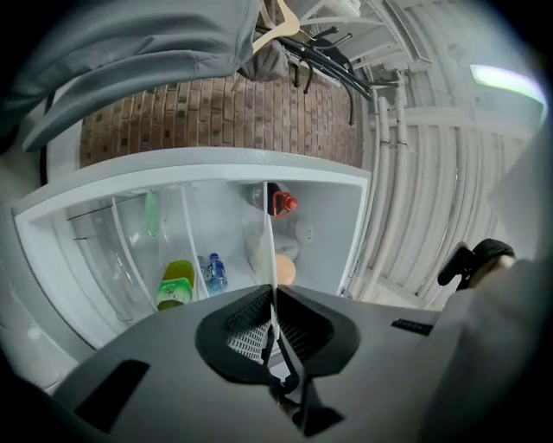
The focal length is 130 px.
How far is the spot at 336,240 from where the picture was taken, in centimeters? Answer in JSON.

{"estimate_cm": 40.6}

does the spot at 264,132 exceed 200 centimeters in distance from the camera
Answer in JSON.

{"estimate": false}

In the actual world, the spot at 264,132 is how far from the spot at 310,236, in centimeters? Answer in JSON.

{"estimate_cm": 65.3}

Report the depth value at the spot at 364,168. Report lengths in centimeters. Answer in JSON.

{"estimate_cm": 123.4}

